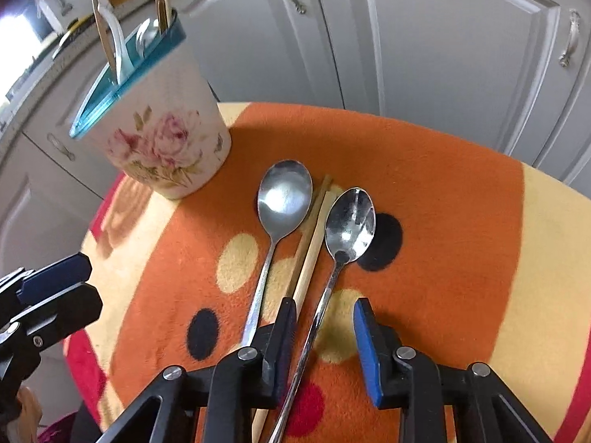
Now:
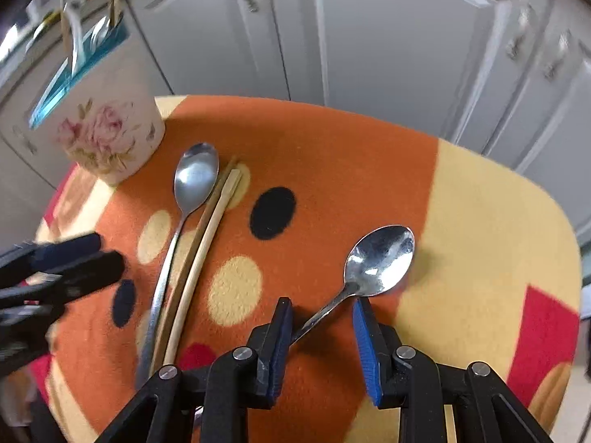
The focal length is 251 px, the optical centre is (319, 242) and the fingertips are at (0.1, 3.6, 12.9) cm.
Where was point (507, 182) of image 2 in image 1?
[576, 204]
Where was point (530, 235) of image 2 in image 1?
out of view
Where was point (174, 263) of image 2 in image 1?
[267, 294]
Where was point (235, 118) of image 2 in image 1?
[309, 129]
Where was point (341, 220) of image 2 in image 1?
[447, 250]
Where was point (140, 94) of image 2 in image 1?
[204, 101]
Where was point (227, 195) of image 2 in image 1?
[325, 220]
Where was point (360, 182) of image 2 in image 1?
[457, 207]
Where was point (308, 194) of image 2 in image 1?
[411, 221]
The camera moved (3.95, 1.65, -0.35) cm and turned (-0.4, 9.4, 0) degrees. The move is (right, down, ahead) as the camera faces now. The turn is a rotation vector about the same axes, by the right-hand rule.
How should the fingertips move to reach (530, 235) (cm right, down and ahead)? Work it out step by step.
Match in image 1: out of view, so can't triangulate
Depth ≈ 13.3 cm
Right of the camera ≈ 15.2 cm
Down from the camera ≈ -0.5 cm
Offset = (right, down, depth) - fingertips = (15.2, -0.5, 13.3) - (0.1, 3.6, 12.9) = (15.1, -4.1, 0.4) cm
Between the fingers? no
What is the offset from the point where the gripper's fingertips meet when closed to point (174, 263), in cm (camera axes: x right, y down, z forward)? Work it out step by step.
Match in image 1: (267, 294)
Lens distortion: too large to triangulate
Depth ≈ 14.4 cm
Right of the camera ≈ -9.4 cm
Down from the camera ≈ 1.3 cm
Offset = (right, down, depth) - fingertips = (-9.4, 1.3, 14.4) - (0.1, 3.6, 12.9) = (-9.5, -2.3, 1.5) cm
Between the fingers? no
